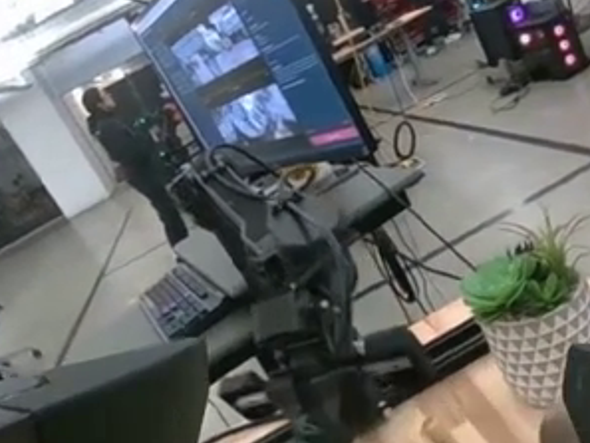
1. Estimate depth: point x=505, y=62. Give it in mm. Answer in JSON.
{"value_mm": 5264}
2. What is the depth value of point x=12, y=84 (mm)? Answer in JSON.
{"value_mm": 4935}
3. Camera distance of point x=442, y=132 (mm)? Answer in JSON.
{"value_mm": 5142}
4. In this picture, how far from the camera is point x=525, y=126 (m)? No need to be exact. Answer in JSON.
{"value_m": 4.42}
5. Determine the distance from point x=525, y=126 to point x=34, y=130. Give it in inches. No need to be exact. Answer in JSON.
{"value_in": 142}
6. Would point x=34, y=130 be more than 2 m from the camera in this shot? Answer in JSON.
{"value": true}
